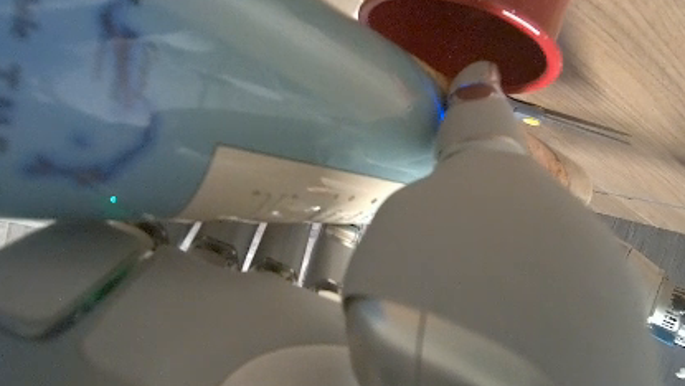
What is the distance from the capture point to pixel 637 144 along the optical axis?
40.1 centimetres

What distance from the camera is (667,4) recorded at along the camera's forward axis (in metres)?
0.20

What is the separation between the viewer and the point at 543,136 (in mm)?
498

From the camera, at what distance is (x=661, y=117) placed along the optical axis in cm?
32.9

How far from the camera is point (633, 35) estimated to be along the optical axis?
0.24 m

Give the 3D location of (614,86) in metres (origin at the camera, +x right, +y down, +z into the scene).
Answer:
(0.223, -0.081, 0.307)

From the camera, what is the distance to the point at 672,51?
241 mm

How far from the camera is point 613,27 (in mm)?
238

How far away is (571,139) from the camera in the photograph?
468mm

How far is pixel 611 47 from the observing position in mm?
259

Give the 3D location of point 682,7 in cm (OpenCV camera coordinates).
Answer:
(18.3, -9.3, 20.2)
